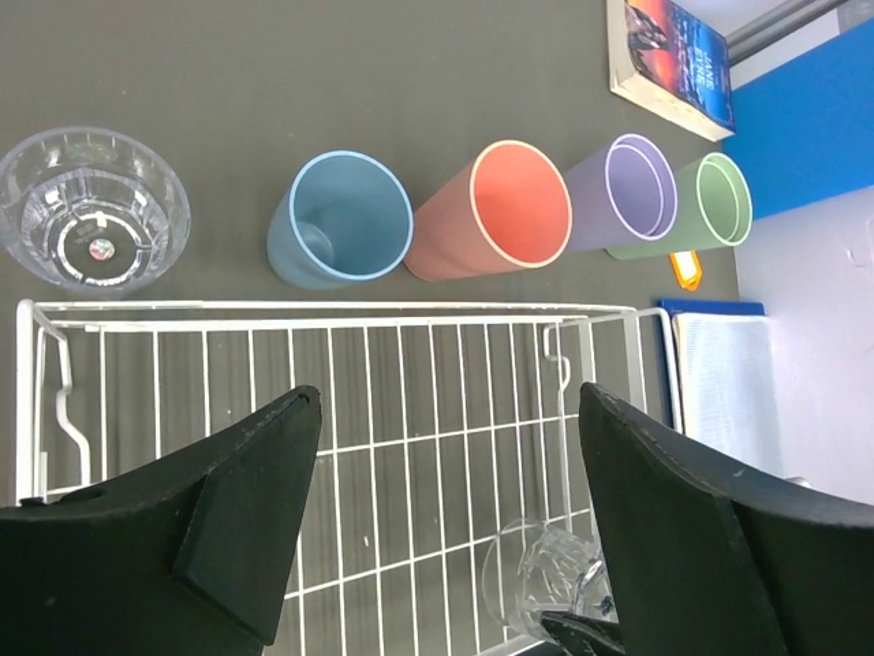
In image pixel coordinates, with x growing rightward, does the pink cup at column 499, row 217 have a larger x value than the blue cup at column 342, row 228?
yes
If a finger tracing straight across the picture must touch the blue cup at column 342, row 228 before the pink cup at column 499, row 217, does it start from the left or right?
left
